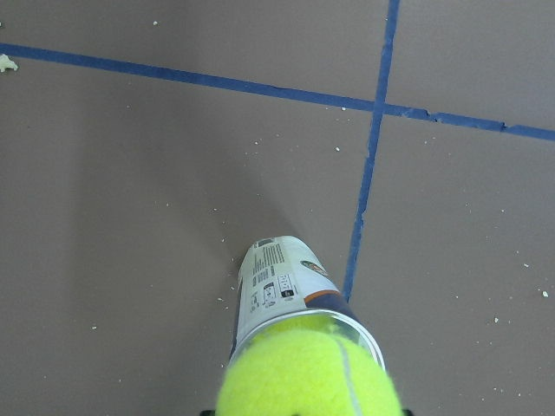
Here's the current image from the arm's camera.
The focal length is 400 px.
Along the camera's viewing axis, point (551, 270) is 16.4 inches out.
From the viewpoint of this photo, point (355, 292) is 16.0 inches away.
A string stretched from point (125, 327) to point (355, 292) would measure 9.1 inches.
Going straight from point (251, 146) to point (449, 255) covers 8.9 inches.
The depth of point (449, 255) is 16.0 inches.
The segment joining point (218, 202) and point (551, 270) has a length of 13.8 inches.
